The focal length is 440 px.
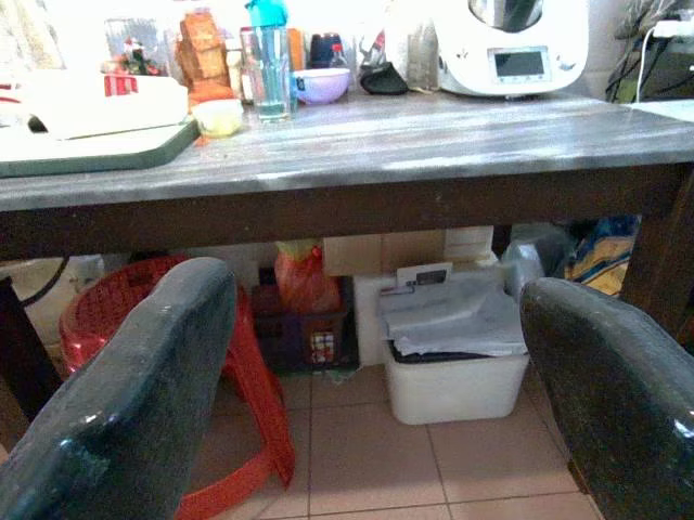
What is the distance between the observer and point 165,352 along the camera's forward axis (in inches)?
2.55

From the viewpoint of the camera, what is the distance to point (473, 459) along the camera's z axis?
0.927 meters

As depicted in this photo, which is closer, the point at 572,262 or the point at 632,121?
the point at 632,121

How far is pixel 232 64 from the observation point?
92.6 centimetres

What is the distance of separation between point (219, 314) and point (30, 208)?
19.66 inches

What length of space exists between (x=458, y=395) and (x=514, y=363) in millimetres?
143

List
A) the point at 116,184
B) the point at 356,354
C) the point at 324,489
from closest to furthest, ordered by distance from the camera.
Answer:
1. the point at 116,184
2. the point at 324,489
3. the point at 356,354

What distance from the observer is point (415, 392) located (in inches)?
37.30

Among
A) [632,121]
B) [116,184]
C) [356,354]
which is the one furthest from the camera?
[356,354]

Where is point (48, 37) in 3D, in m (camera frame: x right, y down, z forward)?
(-0.652, -0.477, 0.940)

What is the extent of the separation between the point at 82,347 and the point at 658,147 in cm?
80.6

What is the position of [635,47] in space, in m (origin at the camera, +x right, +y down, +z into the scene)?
(0.623, -0.465, 0.959)

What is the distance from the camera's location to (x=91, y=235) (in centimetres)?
49.9

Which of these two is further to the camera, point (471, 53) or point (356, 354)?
point (356, 354)

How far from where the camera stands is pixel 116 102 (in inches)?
23.90

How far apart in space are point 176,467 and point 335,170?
1.401 ft

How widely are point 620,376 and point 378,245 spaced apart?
0.962m

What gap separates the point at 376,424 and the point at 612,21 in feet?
3.534

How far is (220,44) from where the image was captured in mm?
915

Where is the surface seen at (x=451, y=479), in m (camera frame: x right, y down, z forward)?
(0.205, 0.451, 0.897)

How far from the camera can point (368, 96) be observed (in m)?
0.926

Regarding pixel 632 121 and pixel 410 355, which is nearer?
pixel 632 121

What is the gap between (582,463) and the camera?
0.079 m
